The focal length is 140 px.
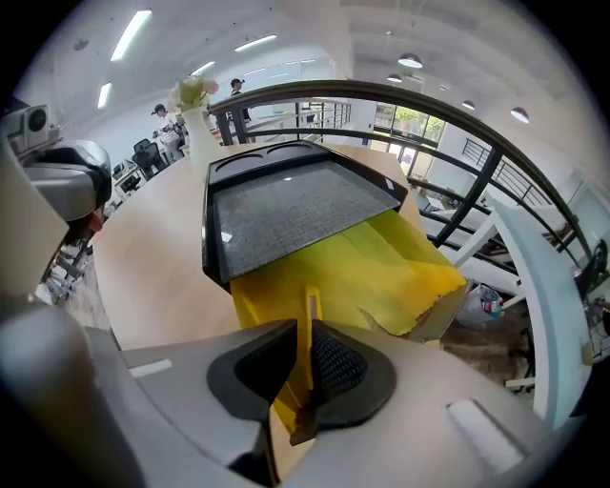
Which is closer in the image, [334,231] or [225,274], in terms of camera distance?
[225,274]

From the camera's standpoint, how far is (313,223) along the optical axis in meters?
0.129

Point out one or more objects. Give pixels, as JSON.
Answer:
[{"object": "thin yellow cardboard strip", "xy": [310, 314]}]

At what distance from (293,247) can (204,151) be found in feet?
1.434

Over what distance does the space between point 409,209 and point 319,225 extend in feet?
0.751

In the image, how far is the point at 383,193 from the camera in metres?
0.151

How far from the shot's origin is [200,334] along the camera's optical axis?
0.132 metres

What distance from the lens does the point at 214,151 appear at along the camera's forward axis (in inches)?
13.35

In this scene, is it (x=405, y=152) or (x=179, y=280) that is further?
(x=405, y=152)

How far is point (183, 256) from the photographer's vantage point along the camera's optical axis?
201 millimetres

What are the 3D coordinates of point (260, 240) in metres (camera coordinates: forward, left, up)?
(0.120, 0.037, 0.005)

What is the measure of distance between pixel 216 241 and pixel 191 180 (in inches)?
18.71

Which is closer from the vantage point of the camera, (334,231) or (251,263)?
(251,263)

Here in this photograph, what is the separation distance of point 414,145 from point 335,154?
0.658 m

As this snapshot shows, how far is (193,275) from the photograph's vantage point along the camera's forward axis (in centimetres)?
17.9

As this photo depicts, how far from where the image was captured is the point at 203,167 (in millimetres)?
342

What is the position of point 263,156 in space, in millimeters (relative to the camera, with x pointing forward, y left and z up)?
(216, 69, 152)

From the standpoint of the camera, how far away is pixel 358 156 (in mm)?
411
